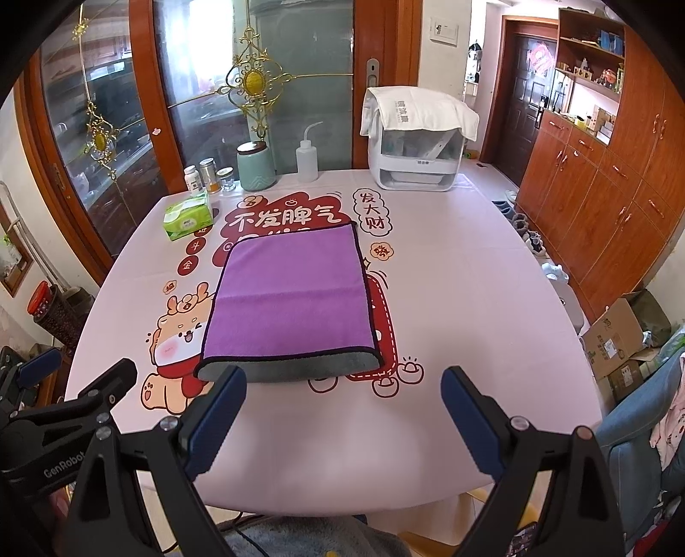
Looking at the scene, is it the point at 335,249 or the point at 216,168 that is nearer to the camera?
the point at 335,249

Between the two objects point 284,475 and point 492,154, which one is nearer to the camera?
point 284,475

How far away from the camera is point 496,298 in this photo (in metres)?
0.468

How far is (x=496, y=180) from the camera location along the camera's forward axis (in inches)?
97.14

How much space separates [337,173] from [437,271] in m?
0.486

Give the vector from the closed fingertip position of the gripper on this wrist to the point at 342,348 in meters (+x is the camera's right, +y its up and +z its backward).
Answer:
(-0.002, -0.044, -0.255)

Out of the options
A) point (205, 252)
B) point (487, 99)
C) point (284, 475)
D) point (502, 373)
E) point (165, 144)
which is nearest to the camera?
point (284, 475)

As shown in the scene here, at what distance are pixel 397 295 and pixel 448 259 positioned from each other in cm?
16.4

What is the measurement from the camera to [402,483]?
0.278m

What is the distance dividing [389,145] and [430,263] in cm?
34.2

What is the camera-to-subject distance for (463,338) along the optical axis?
41.6 centimetres

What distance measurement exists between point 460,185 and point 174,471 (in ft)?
3.057

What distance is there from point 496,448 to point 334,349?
1.078 feet

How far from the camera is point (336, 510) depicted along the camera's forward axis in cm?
25.6

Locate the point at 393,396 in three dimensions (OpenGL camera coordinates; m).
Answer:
(0.073, -0.150, -0.359)

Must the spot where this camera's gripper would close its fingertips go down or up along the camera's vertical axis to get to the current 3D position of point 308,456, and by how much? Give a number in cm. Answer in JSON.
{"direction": "down", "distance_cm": 18.3}

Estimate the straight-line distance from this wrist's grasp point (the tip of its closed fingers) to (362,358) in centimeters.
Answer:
25.3

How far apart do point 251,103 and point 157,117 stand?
0.333m

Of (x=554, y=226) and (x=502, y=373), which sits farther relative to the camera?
(x=554, y=226)

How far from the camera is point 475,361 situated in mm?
388

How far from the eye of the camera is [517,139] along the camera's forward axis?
2162mm

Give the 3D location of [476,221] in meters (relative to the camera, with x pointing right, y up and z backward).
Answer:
(0.363, 0.199, -0.632)

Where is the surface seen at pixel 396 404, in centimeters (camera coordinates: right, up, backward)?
(7.7, -15.9, -35.2)

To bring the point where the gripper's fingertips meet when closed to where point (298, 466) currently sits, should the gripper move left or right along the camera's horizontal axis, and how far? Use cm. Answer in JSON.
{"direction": "left", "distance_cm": 6.2}

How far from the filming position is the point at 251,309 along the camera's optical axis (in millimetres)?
449

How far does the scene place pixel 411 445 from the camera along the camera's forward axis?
31.2 cm

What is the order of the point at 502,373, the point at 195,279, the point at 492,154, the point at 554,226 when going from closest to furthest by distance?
1. the point at 502,373
2. the point at 195,279
3. the point at 554,226
4. the point at 492,154
